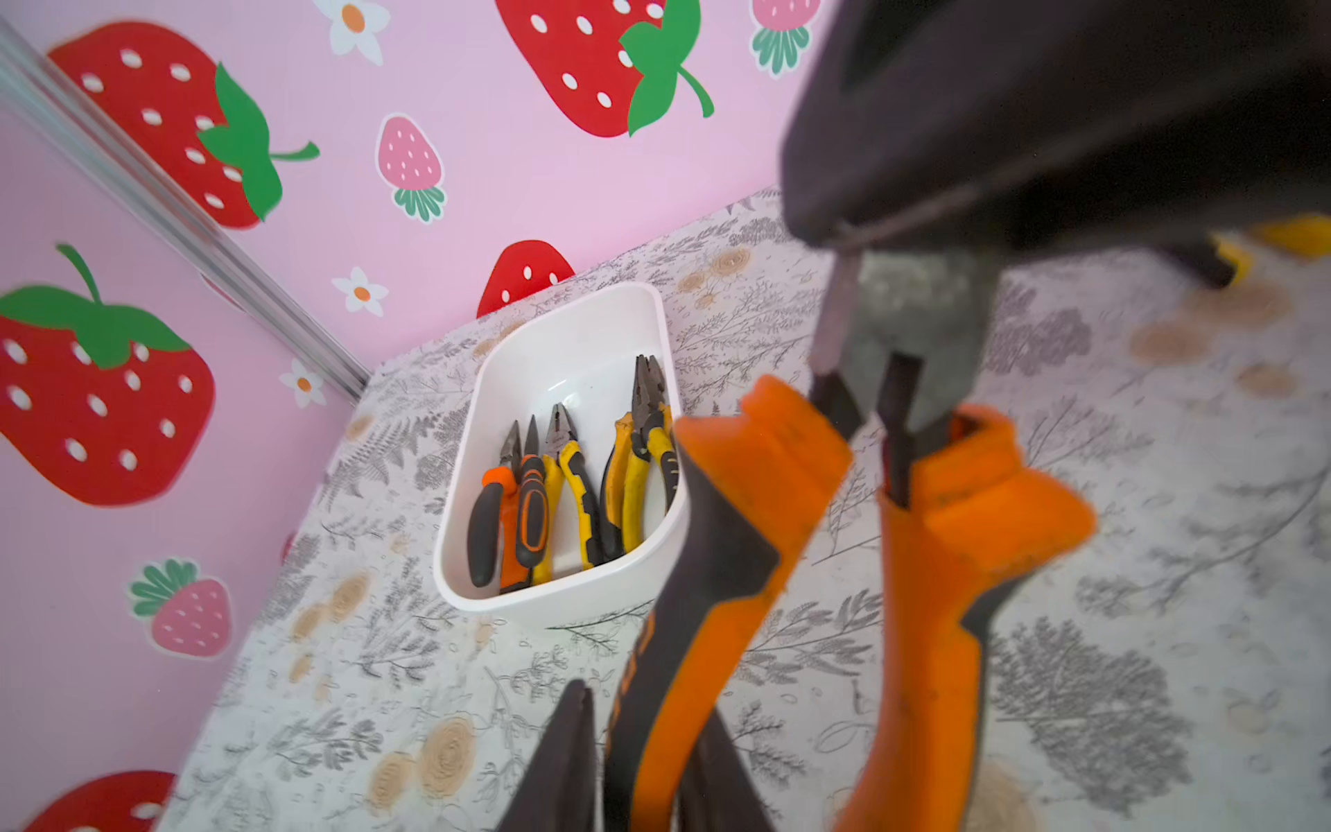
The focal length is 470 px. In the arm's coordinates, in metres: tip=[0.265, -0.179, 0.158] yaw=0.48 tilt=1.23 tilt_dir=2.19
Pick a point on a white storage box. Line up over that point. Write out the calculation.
White storage box: pixel (576, 309)
Spot straight below the gripper: (779, 792)
Error right in the image: about -0.097 m
Error up in the image: about 0.299 m
Image right, in the arm's axes = (cos(yaw), sin(yaw)) = (cos(0.48), sin(0.48)) = (0.887, 0.462)
Image up, in the arm's axes = (-sin(yaw), cos(yaw)) = (-0.462, 0.887)
Move = error right * image right + error up * image up = -0.097 * (0.887, 0.462) + 0.299 * (-0.462, 0.887) = (-0.224, 0.220) m
New position = tip + move = (0.265, -0.179) + (-0.224, 0.220) = (0.041, 0.041) m
Distance to move = sqrt((-0.224)^2 + 0.220^2) = 0.314 m
Lined up already (within 0.02 m)? 0.314 >= 0.02, so no
